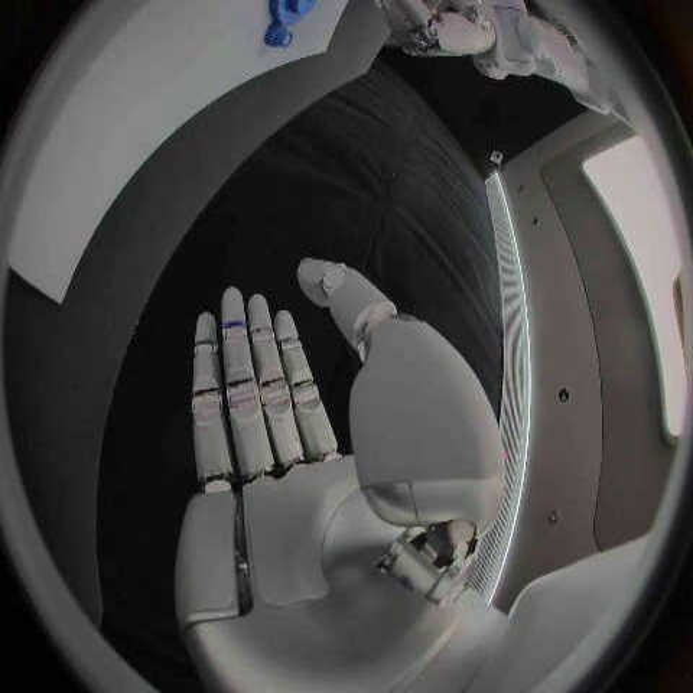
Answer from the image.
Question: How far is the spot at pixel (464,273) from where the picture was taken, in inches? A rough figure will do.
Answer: about 46 in

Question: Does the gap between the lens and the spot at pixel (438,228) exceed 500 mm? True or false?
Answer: true

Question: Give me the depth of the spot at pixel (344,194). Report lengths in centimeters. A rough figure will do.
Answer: about 73 cm

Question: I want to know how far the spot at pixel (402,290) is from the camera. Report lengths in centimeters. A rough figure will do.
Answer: about 83 cm

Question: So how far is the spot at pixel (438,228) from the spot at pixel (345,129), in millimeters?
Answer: about 742 mm

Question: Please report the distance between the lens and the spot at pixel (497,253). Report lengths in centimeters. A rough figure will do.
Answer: about 170 cm

